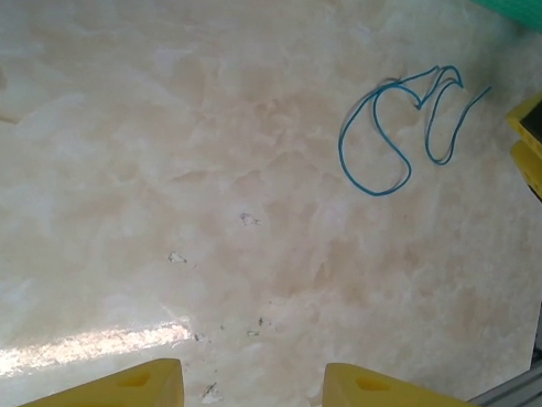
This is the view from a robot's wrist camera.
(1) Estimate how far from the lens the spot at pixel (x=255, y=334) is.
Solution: 11 inches
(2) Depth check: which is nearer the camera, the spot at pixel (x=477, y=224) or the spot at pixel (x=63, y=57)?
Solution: the spot at pixel (x=63, y=57)
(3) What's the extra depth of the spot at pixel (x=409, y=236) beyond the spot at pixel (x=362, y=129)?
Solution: 2 inches
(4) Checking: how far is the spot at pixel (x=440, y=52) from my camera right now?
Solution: 14 inches
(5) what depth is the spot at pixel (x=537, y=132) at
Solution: 12 inches
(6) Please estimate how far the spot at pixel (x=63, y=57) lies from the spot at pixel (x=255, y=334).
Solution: 8 inches
